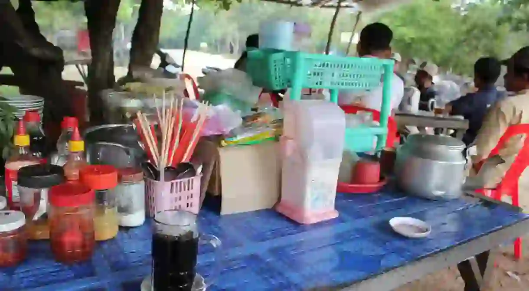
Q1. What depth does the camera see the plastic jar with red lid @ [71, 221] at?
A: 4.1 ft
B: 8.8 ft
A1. A

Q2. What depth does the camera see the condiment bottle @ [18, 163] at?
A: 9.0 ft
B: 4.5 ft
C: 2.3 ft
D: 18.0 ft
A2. B

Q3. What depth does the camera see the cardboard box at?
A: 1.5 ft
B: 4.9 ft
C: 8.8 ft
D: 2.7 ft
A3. B

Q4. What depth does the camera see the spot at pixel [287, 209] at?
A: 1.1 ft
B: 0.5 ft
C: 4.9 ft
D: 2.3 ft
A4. C

